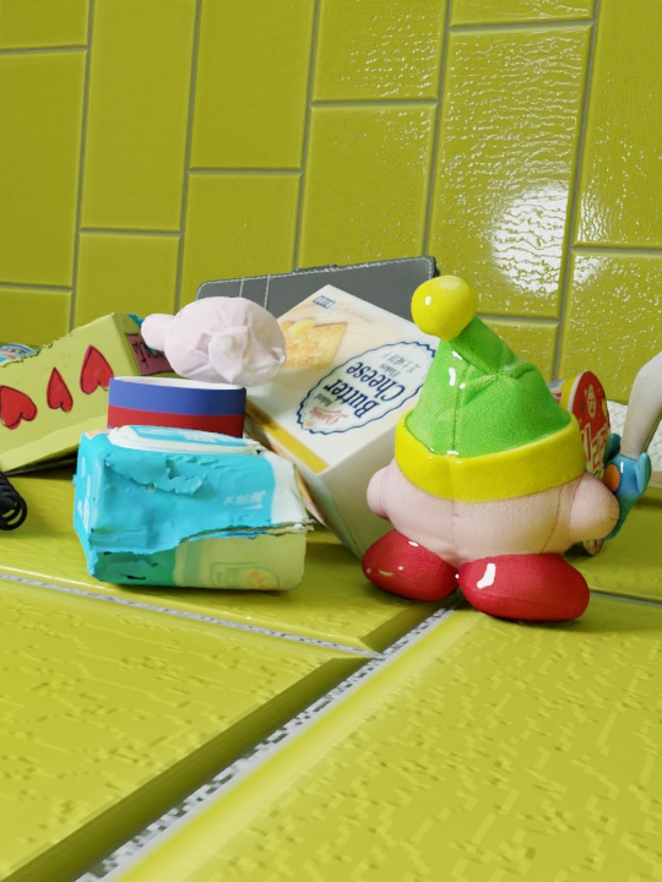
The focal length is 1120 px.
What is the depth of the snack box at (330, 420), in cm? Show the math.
Opposite edges: (403, 318), (346, 547)
Physical size ≈ 13.2 cm
Apparent size = √((403 - 346)² + (547 - 318)²) = 236 px
Depth = focal length × physical size / apparent size = 1120 × 13.2 / 236 = 62.6 cm
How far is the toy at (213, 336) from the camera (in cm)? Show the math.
Opposite edges: (140, 333), (285, 344)
Physical size ≈ 7.8 cm
Apparent size = √((285 - 140)² + (344 - 333)²) = 145 px
Depth = focal length × physical size / apparent size = 1120 × 7.8 / 145 = 60.2 cm
